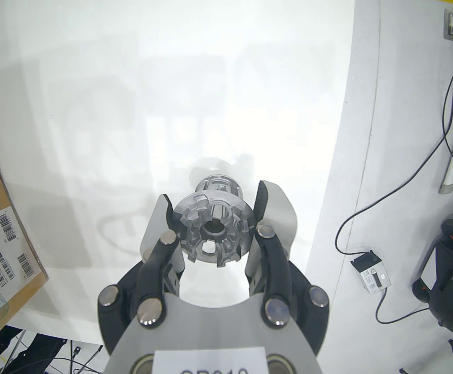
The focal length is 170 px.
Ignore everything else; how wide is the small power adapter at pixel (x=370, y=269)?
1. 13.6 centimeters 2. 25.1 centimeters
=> 1
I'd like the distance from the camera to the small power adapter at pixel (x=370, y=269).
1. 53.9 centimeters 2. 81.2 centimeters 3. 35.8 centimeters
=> 2
